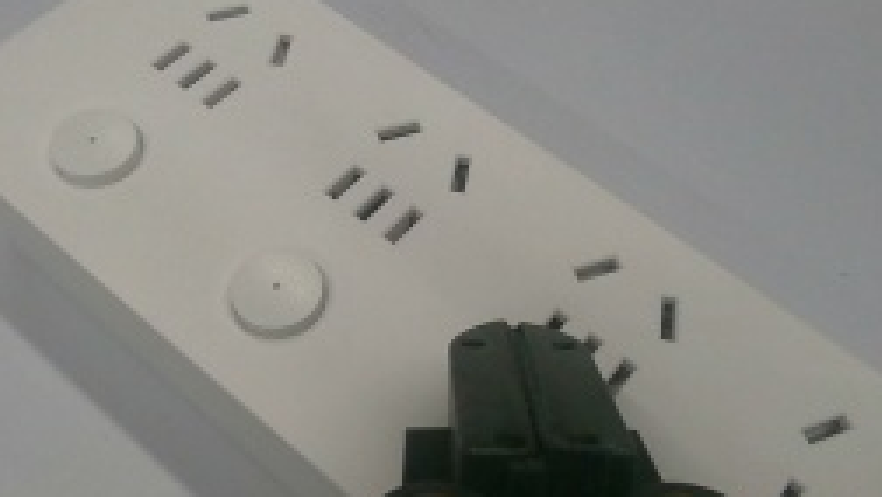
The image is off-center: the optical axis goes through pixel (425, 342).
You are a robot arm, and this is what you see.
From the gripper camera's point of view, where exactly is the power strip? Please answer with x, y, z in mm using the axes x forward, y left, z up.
123, 22, 21
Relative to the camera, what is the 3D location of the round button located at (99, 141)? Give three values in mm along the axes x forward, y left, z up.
125, 54, 33
